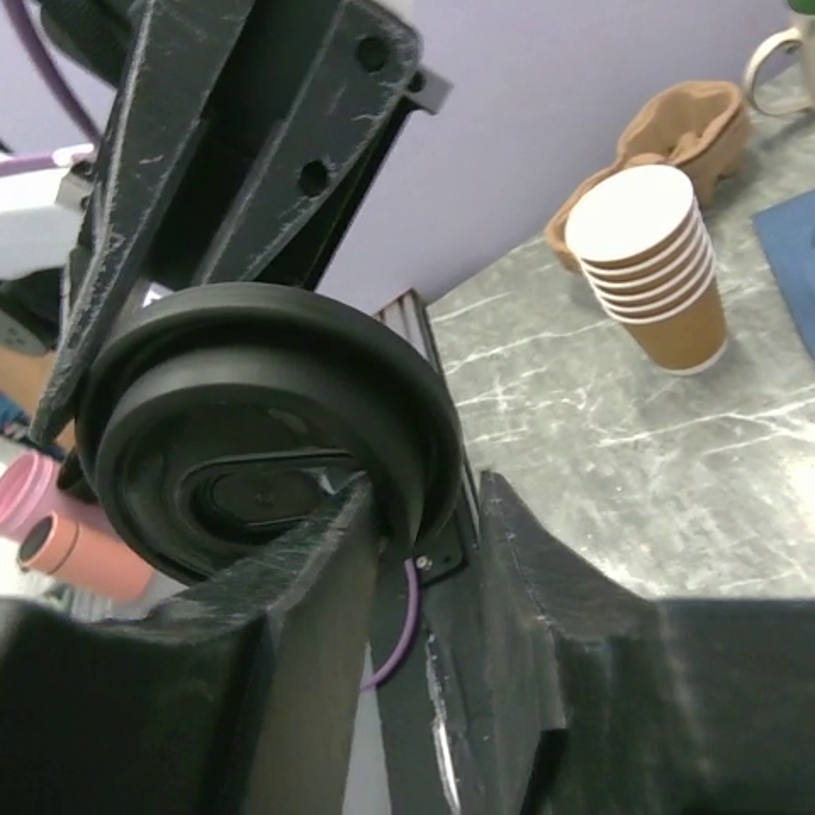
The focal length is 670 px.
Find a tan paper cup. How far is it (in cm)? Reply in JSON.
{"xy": [632, 216], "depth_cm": 45.4}
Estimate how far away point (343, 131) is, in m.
0.163
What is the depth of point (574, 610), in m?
0.075
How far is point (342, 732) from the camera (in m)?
0.100
